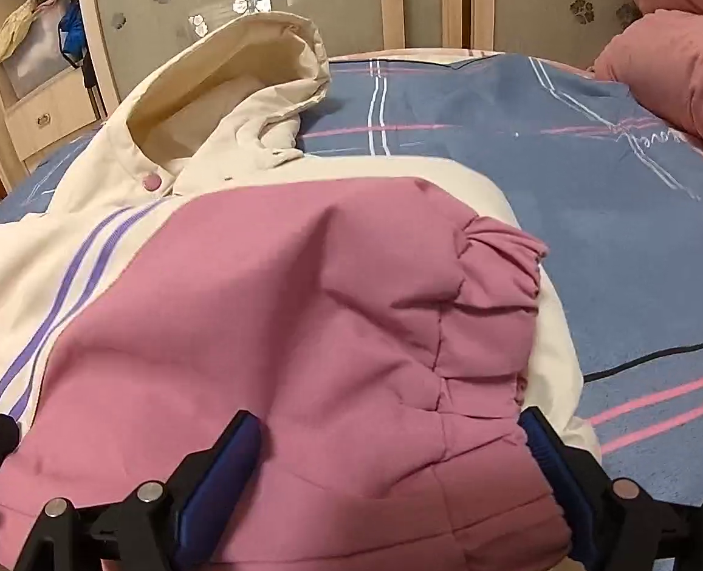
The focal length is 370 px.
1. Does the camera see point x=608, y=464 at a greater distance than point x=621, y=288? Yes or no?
No
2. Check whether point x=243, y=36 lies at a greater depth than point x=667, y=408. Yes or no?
Yes
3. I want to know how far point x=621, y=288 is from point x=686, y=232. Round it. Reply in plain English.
The distance from point x=621, y=288 to point x=686, y=232 is 12 centimeters.
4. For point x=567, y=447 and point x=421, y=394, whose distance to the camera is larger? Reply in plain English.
Between point x=567, y=447 and point x=421, y=394, the more distant from the lens is point x=421, y=394.
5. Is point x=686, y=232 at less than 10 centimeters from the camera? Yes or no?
No
